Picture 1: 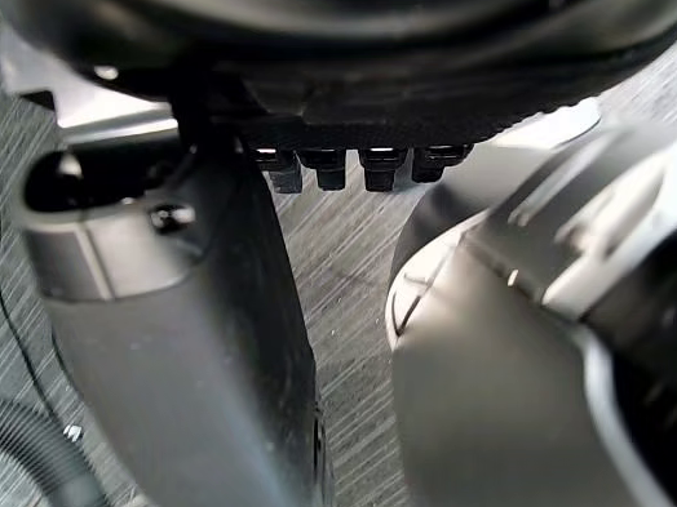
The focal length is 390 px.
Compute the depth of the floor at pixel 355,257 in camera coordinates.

61.9 centimeters.

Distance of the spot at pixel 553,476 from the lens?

The depth is 8.4 centimeters.

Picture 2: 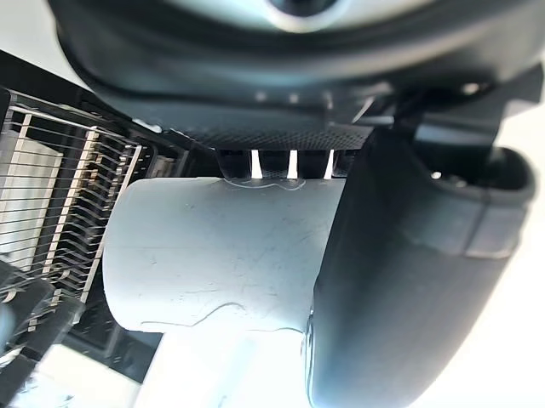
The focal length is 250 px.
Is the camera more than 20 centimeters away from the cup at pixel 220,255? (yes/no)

no

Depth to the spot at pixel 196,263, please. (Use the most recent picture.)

Roughly 8.9 centimeters from the viewpoint.

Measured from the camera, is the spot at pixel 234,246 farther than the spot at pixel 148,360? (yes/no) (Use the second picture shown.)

no

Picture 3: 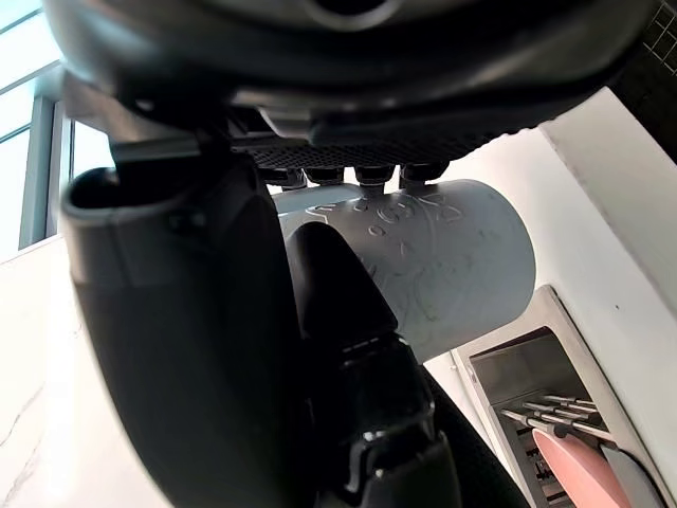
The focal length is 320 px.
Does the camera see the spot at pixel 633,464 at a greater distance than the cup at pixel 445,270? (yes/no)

yes

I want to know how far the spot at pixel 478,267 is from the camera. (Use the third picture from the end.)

15.5 centimeters or so.

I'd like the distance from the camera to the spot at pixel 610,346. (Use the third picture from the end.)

Depth: 11.5 centimeters.

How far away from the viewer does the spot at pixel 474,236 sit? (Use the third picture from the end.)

17.6 centimeters, roughly.

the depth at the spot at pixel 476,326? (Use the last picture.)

Somewhere near 10.4 centimeters.

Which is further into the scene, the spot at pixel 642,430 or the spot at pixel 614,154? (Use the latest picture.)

The spot at pixel 642,430, by depth.

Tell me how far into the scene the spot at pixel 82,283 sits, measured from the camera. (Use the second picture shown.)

It's roughly 57.9 centimeters from the lens.

